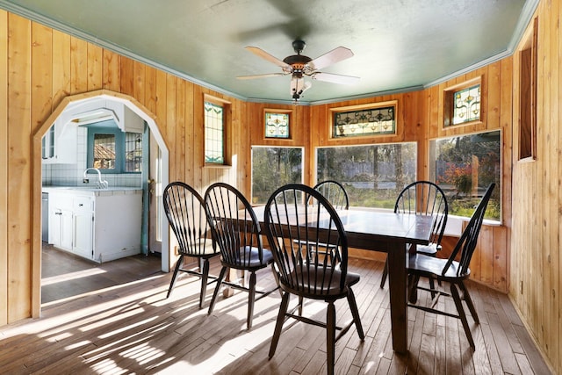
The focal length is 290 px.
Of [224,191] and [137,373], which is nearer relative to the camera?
[137,373]

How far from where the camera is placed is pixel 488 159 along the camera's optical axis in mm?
3182

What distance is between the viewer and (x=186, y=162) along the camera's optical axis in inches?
146

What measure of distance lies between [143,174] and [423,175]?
4012mm

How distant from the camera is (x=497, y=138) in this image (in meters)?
3.08

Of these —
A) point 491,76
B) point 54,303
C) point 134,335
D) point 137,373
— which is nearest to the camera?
point 137,373

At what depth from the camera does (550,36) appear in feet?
6.08

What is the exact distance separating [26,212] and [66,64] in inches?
51.0

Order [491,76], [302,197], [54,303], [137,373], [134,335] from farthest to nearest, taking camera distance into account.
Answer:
[302,197] > [491,76] > [54,303] > [134,335] > [137,373]

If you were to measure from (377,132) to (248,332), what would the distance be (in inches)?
133

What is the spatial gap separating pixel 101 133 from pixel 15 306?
3.43 meters

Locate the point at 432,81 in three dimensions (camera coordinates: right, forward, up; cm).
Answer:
(197, 375, 138)

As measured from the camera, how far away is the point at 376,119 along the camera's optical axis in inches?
172

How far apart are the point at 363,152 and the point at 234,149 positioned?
2.01 meters

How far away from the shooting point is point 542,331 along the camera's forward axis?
6.28ft

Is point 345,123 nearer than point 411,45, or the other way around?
point 411,45

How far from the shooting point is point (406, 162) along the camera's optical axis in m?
4.15

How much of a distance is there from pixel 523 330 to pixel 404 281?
1.16 metres

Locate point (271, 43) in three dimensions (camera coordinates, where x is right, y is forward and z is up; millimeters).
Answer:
(-89, 2787, 1390)

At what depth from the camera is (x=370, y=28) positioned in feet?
8.13

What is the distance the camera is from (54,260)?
3.83 meters

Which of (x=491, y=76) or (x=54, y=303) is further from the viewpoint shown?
(x=491, y=76)

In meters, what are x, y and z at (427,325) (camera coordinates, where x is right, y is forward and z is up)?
(1.15, 2.27, -1.08)
